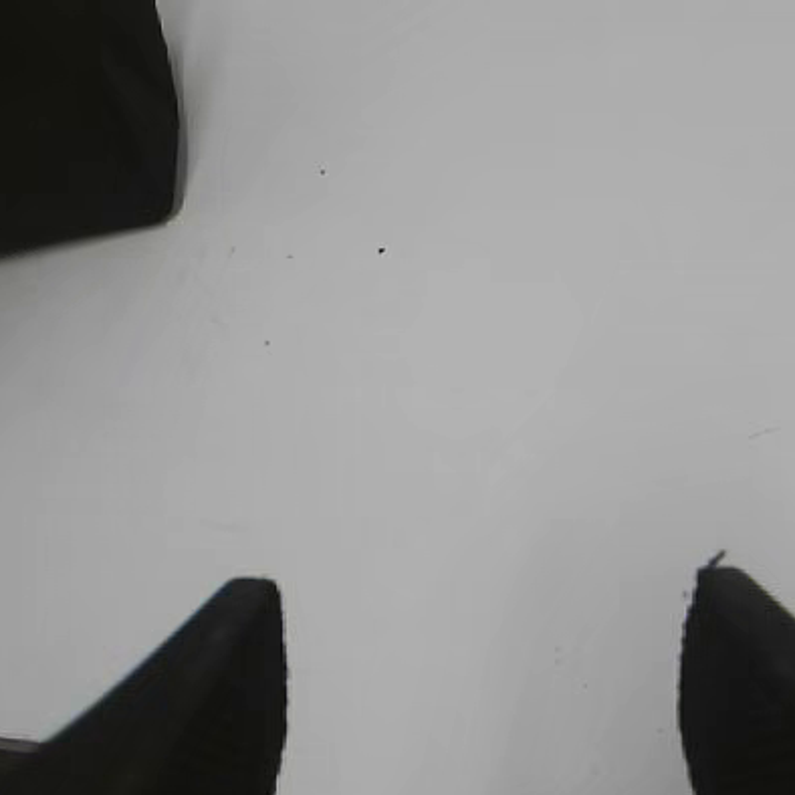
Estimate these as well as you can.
Tell me whether the bag @ 7,120 is left or right of the end effector.
Left

Along the gripper's forward direction, how far do the fingertips have left to the bag @ 7,120? (in centimeters)
About 35.8 cm

